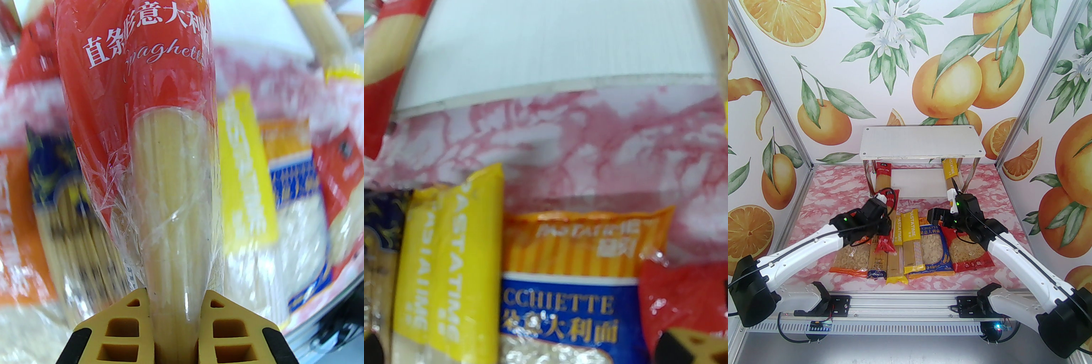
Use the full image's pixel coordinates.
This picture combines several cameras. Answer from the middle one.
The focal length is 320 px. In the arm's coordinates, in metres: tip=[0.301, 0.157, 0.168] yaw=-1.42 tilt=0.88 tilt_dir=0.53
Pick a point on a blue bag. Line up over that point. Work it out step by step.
Blue bag: pixel (567, 353)
Spot straight below the gripper: (597, 328)
Error right in the image: about -0.022 m
Error up in the image: about -0.018 m
Image right, in the arm's axes = (cos(yaw), sin(yaw)) = (cos(-1.42), sin(-1.42)) = (0.150, -0.989)
Image up, in the arm's axes = (-sin(yaw), cos(yaw)) = (0.989, 0.150)
Move = error right * image right + error up * image up = -0.022 * (0.150, -0.989) + (-0.018) * (0.989, 0.150) = (-0.021, 0.019) m
Target = tip + move = (0.301, 0.157) + (-0.021, 0.019) = (0.280, 0.176) m
Distance to move = sqrt((-0.021)^2 + 0.019^2) = 0.028 m
Lined up before the move (within 0.02 m)? 0.028 >= 0.02, so no
